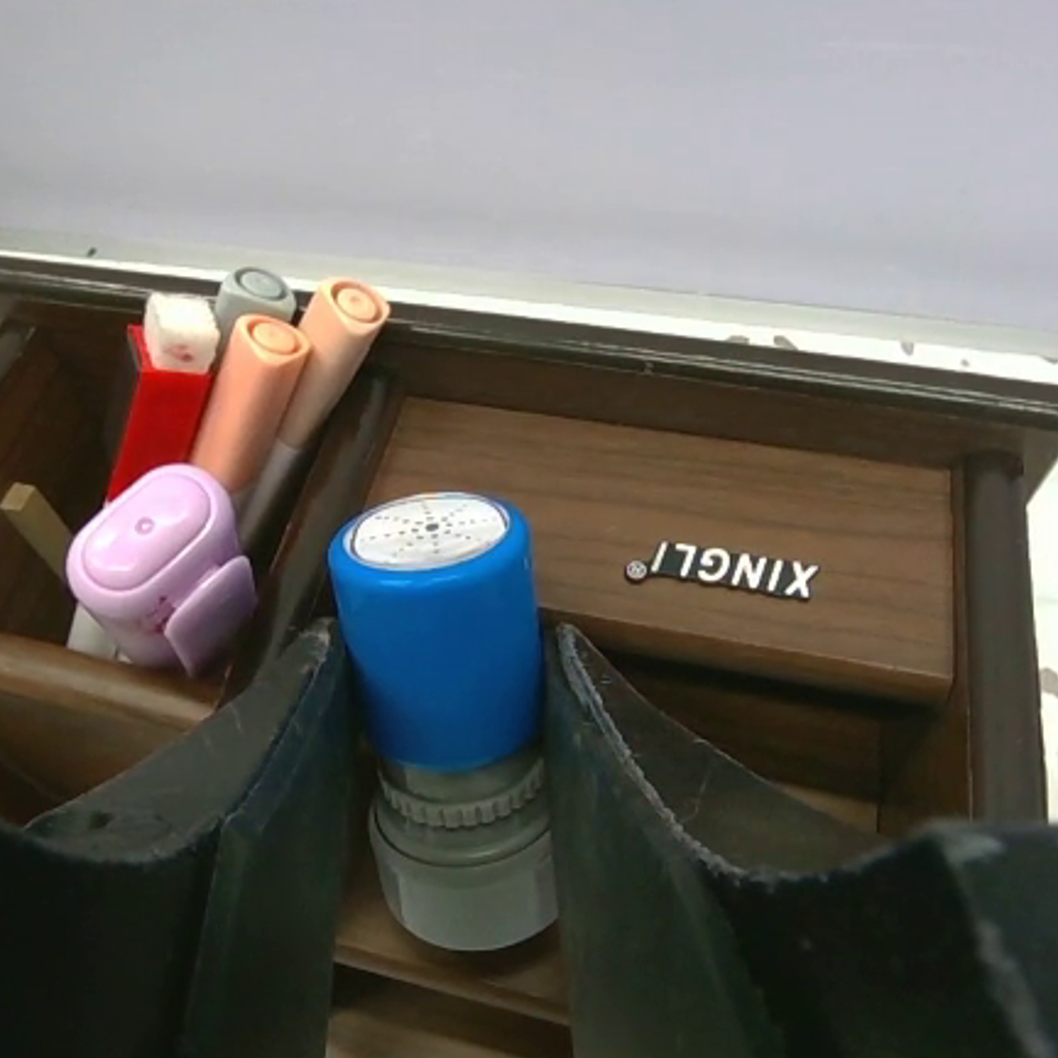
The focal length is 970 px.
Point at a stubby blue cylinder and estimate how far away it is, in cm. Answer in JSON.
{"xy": [432, 569], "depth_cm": 12.4}
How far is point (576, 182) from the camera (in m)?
0.383
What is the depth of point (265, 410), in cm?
15.9
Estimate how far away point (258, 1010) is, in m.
0.082
